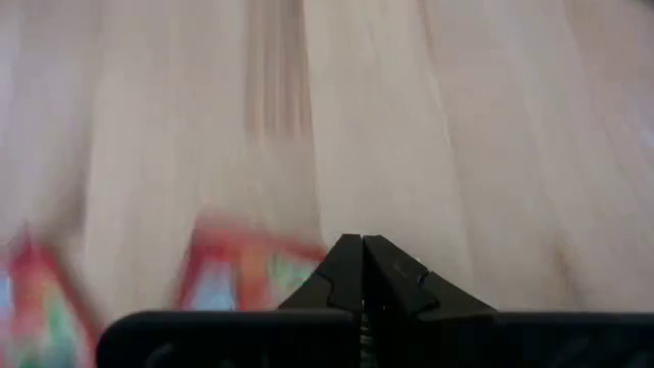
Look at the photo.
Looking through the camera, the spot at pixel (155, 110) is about 5.2 in away.
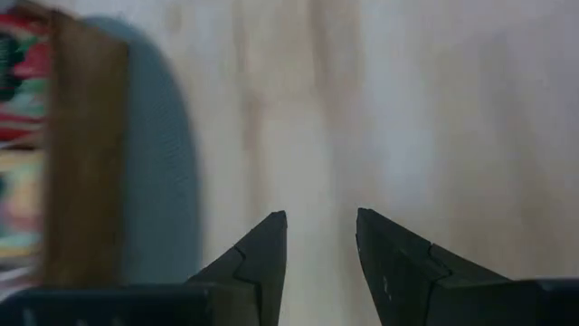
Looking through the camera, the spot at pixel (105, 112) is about 8.2 in away.
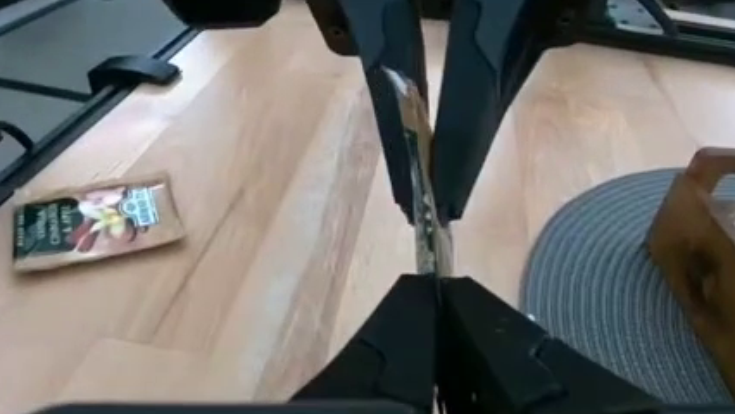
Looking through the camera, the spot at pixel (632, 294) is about 11.3 in away.
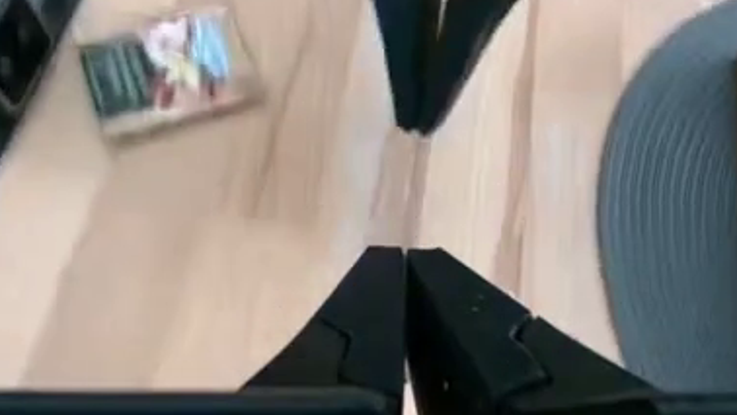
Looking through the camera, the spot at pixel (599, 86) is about 12.8 in away.
